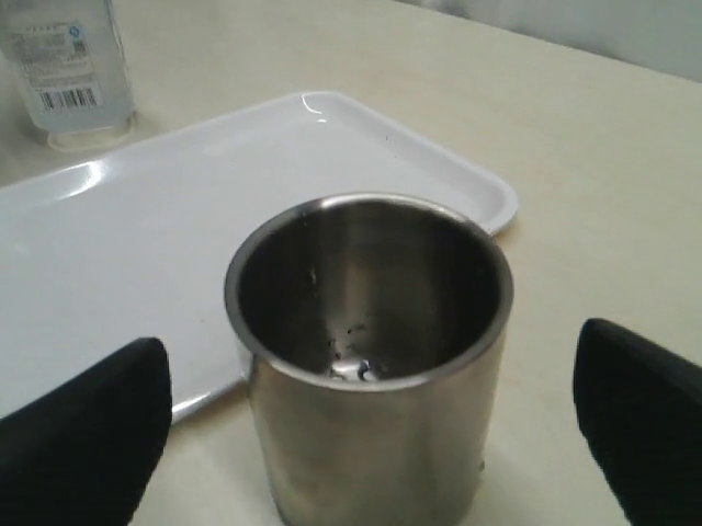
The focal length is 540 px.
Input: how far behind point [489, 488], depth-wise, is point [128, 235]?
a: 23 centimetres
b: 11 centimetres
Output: b
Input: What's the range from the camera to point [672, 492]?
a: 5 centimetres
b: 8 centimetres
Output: b
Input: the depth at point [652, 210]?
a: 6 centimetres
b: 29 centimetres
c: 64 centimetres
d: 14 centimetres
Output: b
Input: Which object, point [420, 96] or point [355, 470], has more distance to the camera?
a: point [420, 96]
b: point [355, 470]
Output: a
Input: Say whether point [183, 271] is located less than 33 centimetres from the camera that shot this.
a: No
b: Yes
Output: b
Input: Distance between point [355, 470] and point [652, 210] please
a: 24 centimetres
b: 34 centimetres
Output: a
